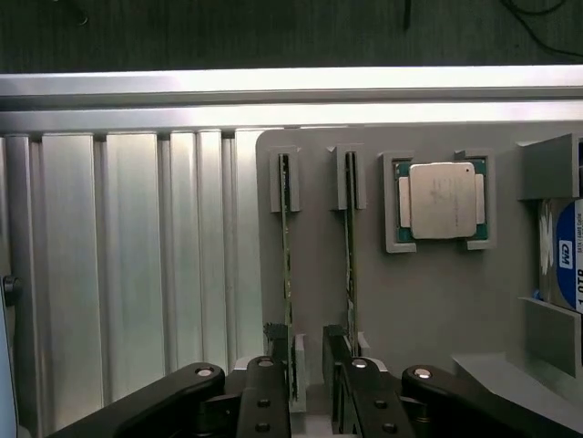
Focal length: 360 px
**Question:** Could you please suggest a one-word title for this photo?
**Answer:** Hardware

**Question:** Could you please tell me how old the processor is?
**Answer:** Can't tell from the photo.

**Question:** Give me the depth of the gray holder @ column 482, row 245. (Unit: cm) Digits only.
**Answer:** 20.7

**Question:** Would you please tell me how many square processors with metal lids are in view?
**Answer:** There is one square processor with a metal lid.

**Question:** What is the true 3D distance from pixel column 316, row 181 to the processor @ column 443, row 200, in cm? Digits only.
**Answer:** 7.3

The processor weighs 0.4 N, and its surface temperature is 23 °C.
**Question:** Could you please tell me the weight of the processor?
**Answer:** The processor weighs 0.4 N.

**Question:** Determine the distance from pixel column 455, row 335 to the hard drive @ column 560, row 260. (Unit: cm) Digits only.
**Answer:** 7.2

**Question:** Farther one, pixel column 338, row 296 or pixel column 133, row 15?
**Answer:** pixel column 133, row 15

